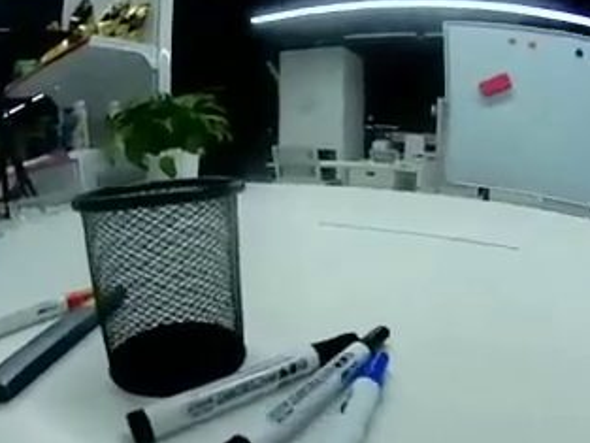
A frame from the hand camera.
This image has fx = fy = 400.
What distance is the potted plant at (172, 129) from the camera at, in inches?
Approximately 39.2 in.

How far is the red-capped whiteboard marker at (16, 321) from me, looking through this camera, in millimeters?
Estimated at 243 mm.

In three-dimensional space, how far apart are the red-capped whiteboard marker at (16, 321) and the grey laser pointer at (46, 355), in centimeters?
Best guess: 8.1 cm.

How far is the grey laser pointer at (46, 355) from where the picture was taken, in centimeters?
It's about 19.5 cm away.

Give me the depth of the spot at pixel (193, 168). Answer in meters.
About 1.103 m.

